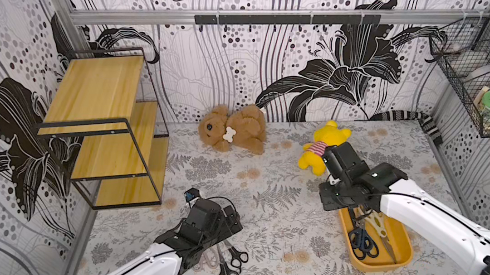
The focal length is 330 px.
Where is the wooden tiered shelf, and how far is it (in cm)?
(110, 101), 80.8 cm
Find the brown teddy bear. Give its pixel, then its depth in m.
(245, 130), 1.080 m
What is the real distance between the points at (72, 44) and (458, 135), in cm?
126.5
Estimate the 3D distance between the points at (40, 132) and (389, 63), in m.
1.01
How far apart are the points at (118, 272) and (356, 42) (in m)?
0.91
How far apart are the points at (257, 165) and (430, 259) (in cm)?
57.7
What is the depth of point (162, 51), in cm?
104.1
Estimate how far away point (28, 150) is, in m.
0.80
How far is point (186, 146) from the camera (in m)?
1.17
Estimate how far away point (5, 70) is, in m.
0.72
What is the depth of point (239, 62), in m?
1.08
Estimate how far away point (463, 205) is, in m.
1.06
